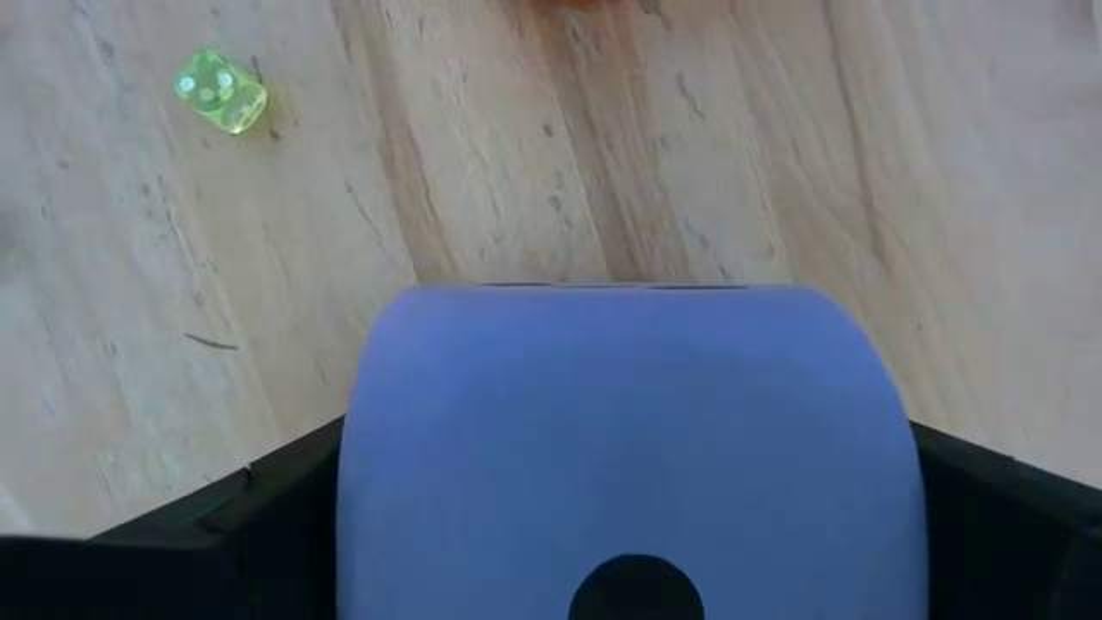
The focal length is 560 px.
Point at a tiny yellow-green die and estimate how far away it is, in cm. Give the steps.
Pixel: (221, 90)
Edges: (205, 118), (238, 68)
Span in the image = √((238 - 205)² + (118 - 68)²) = 60 px
Actual span ≈ 1.0 cm
Distance from the camera = focal length × actual span / span in the image = 560 × 1.0 / 60 = 9.3 cm
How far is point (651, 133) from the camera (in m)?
0.102
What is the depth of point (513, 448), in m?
0.065
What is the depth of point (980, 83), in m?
0.104
